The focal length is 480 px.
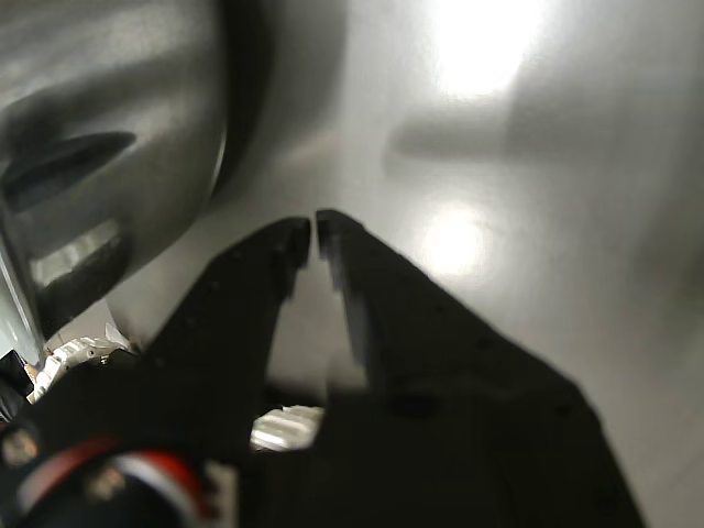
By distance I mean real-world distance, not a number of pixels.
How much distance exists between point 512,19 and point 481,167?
0.045 m

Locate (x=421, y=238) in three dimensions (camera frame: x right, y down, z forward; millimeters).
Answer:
(26, -9, 154)

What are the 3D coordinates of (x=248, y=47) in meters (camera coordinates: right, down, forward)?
(-0.032, -0.076, 0.148)

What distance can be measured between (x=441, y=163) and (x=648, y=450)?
0.136 m

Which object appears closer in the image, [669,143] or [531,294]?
[669,143]

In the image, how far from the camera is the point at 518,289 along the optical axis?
0.142m

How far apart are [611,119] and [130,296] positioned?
0.984 ft

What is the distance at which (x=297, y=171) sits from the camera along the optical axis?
0.168 m

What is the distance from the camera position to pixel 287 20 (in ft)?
0.439

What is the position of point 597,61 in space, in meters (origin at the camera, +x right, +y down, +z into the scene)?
(0.063, -0.051, 0.093)

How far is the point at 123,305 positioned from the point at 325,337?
0.186 meters

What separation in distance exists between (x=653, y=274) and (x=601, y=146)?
0.135 feet

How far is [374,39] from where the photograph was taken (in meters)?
0.123

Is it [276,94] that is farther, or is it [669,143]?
[276,94]

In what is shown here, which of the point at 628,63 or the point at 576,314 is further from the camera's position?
the point at 576,314

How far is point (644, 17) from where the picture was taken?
0.078 meters

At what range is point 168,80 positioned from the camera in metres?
0.118

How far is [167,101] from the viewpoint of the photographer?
4.75 inches

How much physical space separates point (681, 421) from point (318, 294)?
157 mm

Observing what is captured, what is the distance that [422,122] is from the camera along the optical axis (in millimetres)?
131

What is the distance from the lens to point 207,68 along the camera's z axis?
0.424 ft
